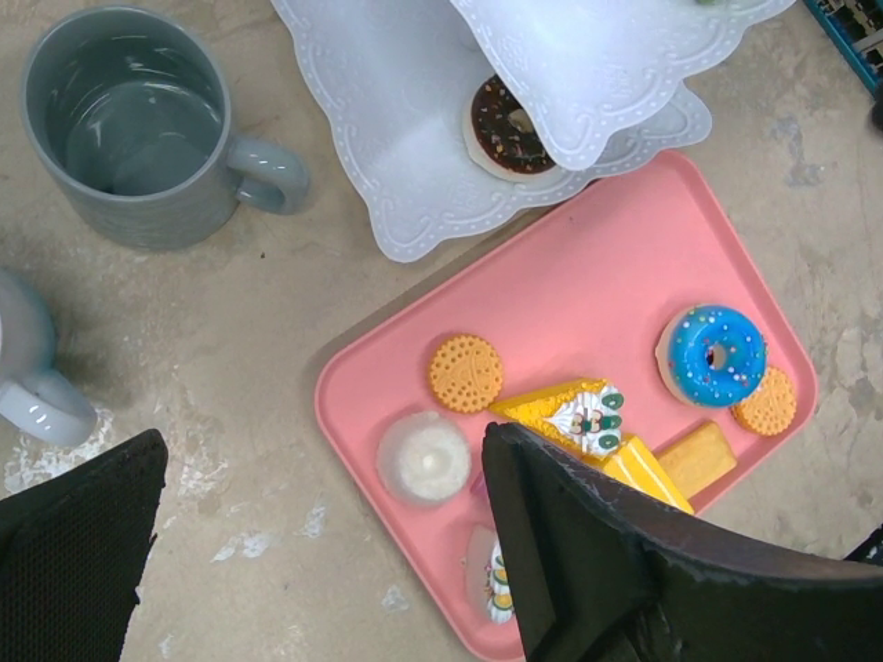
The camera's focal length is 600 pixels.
Q: In this shot, which object is farther from the gripper's fingertips, the blue donut at (715, 341) or the chocolate donut at (500, 130)?
A: The blue donut.
Q: In the camera's frame, what displacement brings the chocolate donut at (500, 130) to where the grey mug at (155, 171) is? Give left/right, up/down and forward/back.
A: 20.0 cm to the left, 2.7 cm down, 1.1 cm back.
